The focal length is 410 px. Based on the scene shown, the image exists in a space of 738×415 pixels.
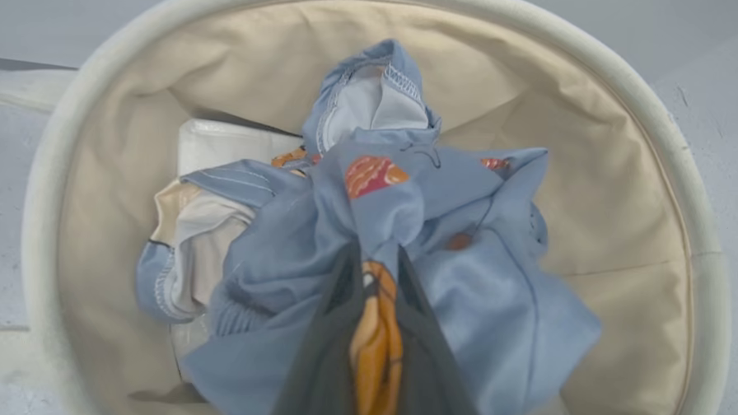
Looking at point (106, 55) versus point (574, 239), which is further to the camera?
point (574, 239)

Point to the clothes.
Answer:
[488, 293]

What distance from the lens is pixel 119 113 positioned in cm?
19.4

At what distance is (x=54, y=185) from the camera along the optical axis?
0.551 ft

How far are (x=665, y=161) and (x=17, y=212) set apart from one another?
0.477 meters

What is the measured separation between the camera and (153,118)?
0.703 feet

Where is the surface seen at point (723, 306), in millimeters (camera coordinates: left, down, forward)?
(-163, 46, 174)

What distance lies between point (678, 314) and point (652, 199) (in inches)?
2.34

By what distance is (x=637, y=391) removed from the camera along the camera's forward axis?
0.643ft

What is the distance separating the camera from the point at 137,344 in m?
0.200

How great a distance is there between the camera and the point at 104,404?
16.3 cm

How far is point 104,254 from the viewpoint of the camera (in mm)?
193

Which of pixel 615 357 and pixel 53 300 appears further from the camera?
pixel 615 357

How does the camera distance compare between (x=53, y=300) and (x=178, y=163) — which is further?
(x=178, y=163)

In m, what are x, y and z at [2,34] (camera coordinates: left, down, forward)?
(0.274, -0.129, 0.298)

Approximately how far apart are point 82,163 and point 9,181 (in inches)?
10.01

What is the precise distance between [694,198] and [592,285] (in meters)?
0.074

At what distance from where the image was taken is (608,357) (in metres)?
0.215

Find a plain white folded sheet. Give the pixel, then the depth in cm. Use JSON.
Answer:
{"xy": [217, 144], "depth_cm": 23.4}
